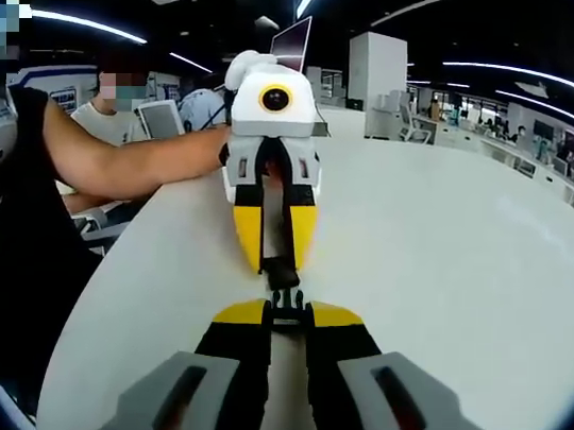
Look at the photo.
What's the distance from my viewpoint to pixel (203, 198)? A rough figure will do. Approximately 272 mm
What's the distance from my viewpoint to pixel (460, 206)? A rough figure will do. Approximately 254 mm
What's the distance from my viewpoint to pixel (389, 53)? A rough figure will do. Approximately 3408 mm
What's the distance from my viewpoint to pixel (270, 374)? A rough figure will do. Approximately 94 mm
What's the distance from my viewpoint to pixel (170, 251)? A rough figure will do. Approximately 179 mm
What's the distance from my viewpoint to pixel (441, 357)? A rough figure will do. Approximately 88 mm
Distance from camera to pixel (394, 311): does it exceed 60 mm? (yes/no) Yes
